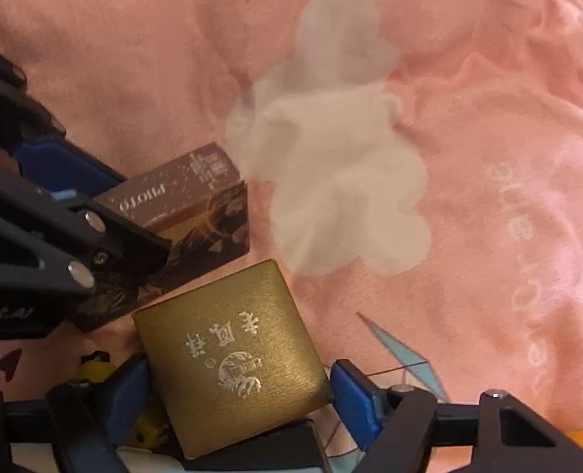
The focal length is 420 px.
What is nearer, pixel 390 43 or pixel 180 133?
pixel 180 133

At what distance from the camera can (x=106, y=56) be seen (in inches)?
5.46

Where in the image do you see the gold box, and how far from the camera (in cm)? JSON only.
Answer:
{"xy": [230, 358], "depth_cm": 13.3}

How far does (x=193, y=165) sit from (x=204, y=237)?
0.095 feet

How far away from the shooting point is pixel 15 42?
116 millimetres

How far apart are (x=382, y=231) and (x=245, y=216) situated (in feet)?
0.23

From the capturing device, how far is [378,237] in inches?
8.07

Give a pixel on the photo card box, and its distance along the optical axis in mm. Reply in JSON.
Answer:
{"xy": [192, 199], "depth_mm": 148}

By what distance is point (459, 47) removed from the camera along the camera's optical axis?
0.23 m

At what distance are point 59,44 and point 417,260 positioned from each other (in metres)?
0.18

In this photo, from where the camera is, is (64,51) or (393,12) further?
(393,12)

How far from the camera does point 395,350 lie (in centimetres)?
18.9

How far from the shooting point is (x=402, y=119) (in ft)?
0.75

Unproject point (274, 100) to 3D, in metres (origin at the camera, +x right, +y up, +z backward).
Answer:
(-0.007, 0.064, -0.197)

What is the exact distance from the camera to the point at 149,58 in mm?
150

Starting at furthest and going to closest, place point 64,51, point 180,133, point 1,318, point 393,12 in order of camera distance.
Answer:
1. point 393,12
2. point 180,133
3. point 64,51
4. point 1,318

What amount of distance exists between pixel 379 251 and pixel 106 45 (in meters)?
0.15

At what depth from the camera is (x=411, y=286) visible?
0.647 feet

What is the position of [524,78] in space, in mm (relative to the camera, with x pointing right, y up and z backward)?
(159, 107, -247)
